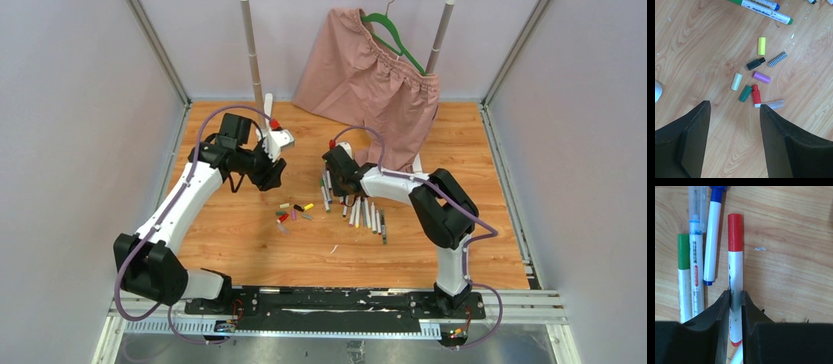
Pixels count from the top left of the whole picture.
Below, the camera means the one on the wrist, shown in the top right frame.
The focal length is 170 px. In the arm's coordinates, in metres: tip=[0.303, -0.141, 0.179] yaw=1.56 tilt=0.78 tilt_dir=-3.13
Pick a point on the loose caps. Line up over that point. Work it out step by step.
Loose caps: pixel (762, 77)
Where the gripper would land: (737, 86)
Gap right in the image ~ 0.043 m
Gap up in the image ~ 0.017 m
Image right, in the arm's axes = (cos(yaw), sin(yaw)) = (cos(1.56), sin(1.56)) = (0.011, 1.000)
Image up, in the arm's axes = (-sin(yaw), cos(yaw)) = (-1.000, 0.011)
Move = gap right * image right + gap up * image up = 0.043 * (0.011, 1.000) + 0.017 * (-1.000, 0.011) = (-0.017, 0.043) m
New position = tip + move = (0.303, -0.141) + (-0.017, 0.043) = (0.286, -0.098) m
Distance to move = sqrt((-0.017)**2 + 0.043**2) = 0.046 m
Lined up to begin with (within 0.02 m)? 0.046 >= 0.02, so no
